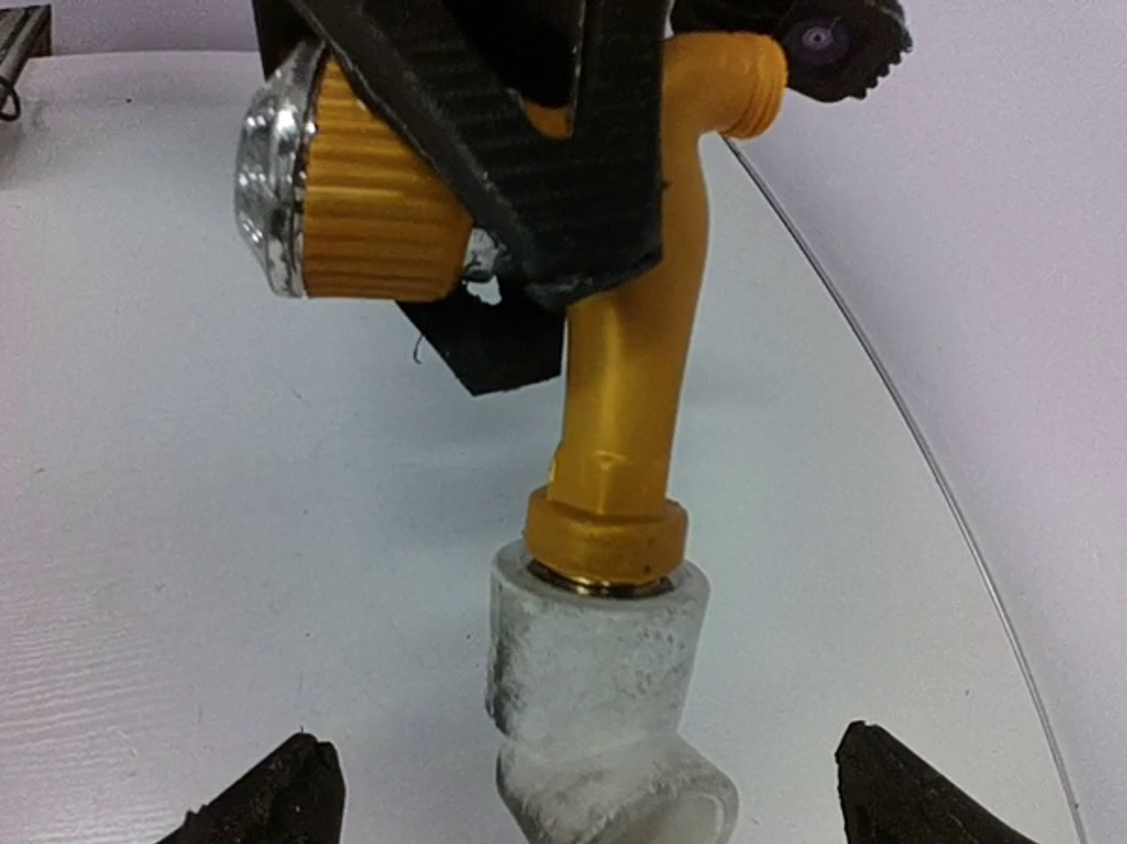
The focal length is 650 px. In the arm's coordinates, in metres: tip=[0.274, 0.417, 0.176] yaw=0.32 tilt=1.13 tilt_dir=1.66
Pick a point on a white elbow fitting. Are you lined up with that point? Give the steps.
White elbow fitting: at (600, 683)
Going straight down, the gripper lands at: (584, 775)
Offset right in the picture ≈ 0.000 m
Offset up in the picture ≈ 0.015 m
Picture right, in the arm's axes = (cos(yaw), sin(yaw)) = (cos(0.32), sin(0.32)) = (0.949, 0.315)
Picture up, in the arm's axes = (-sin(yaw), cos(yaw)) = (-0.315, 0.949)
Move = offset right × picture right + offset up × picture up = 0.000 × (0.949, 0.315) + 0.015 × (-0.315, 0.949) = (-0.005, 0.014) m
New position = tip + move = (0.274, 0.417) + (-0.005, 0.014) = (0.269, 0.431) m
Length of the move = √((-0.005)² + 0.014²) = 0.015 m
Lined up (within 0.02 m)? 0.015 < 0.02, so yes
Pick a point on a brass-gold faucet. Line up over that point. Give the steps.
Brass-gold faucet: at (628, 375)
Going straight down, the gripper lands at: (584, 775)
Offset right in the picture ≈ -0.009 m (measured parallel to the ground, though from here the point appears right of the landing spot)
Offset up in the picture ≈ 0.055 m
Picture right, in the arm's axes = (cos(yaw), sin(yaw)) = (cos(0.32), sin(0.32)) = (0.949, 0.315)
Picture up, in the arm's axes = (-sin(yaw), cos(yaw)) = (-0.315, 0.949)
Move = offset right × picture right + offset up × picture up = -0.009 × (0.949, 0.315) + 0.055 × (-0.315, 0.949) = (-0.026, 0.049) m
New position = tip + move = (0.274, 0.417) + (-0.026, 0.049) = (0.248, 0.466) m
Length of the move = √((-0.026)² + 0.049²) = 0.055 m
Lined up before moving (within 0.02 m)? 0.055 ≥ 0.02, so no
